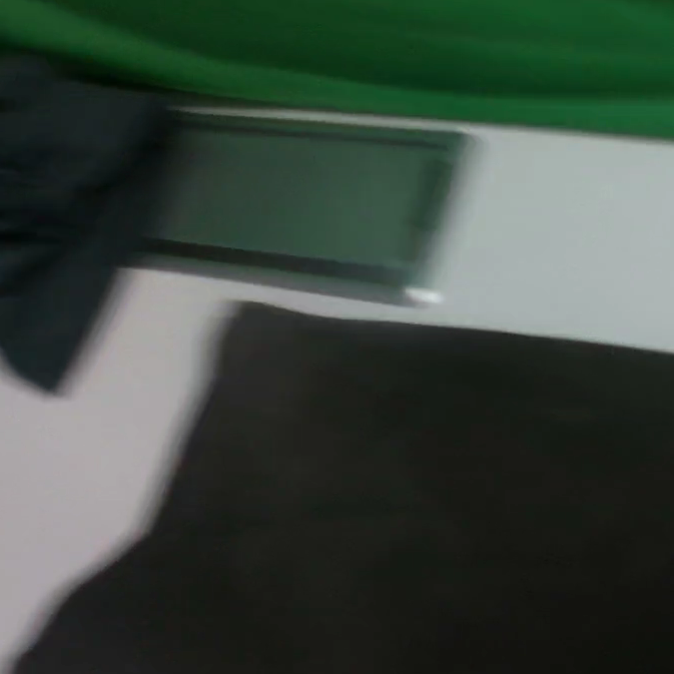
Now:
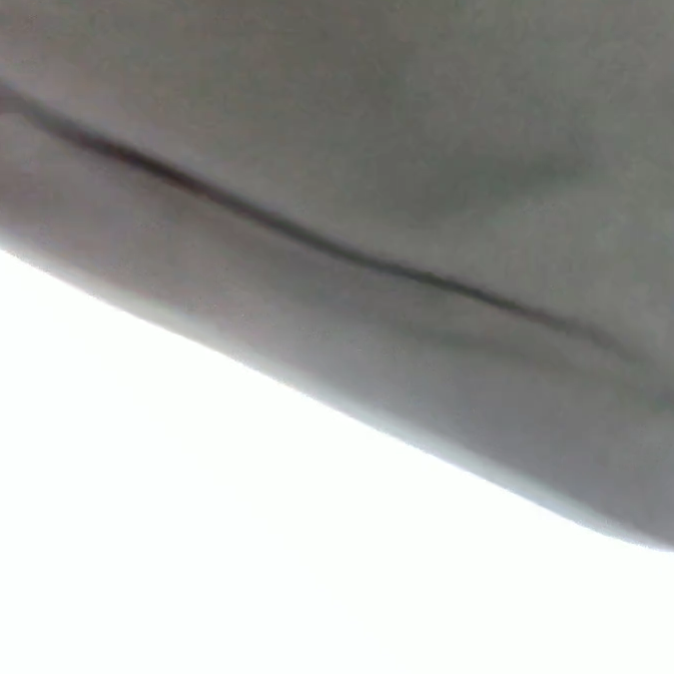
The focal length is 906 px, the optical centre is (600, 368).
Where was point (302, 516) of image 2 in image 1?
out of view
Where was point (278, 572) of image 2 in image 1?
out of view
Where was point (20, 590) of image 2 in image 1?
out of view
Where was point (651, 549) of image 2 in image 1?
out of view
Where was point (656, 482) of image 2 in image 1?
out of view
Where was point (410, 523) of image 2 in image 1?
out of view
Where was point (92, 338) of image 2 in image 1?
out of view
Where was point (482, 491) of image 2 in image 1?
out of view
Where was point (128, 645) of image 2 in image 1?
out of view
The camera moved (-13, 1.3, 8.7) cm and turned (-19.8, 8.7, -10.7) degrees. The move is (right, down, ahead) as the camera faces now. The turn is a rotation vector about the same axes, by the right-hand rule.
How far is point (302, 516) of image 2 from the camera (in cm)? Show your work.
In image 1: out of view, so can't triangulate
Estimated depth ≈ 31.7 cm
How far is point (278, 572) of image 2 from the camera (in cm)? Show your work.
In image 1: out of view, so can't triangulate
Estimated depth ≈ 31.6 cm
